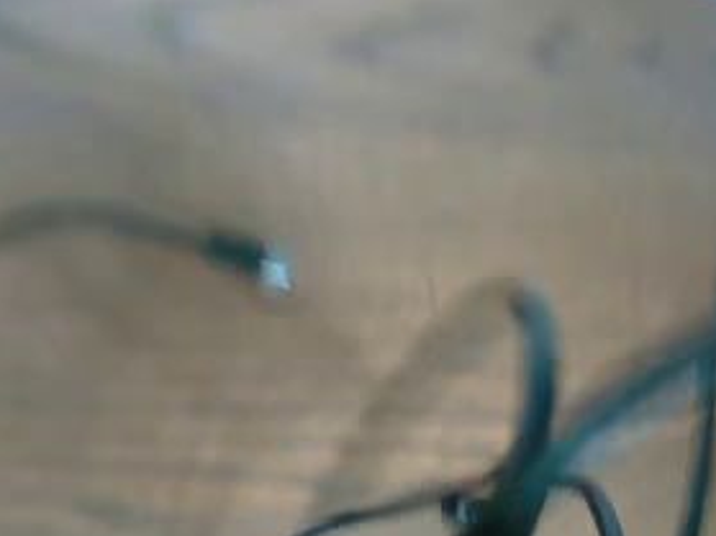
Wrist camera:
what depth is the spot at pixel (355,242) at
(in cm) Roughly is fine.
Close to 43cm.
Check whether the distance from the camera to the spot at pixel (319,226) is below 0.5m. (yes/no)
yes
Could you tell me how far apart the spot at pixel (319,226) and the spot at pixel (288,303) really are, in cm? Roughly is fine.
Close to 5cm.
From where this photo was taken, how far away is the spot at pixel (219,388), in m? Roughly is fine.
Around 0.38m.
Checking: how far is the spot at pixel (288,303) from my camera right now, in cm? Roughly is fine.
41cm from the camera.
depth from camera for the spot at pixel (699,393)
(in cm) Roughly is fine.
48cm.
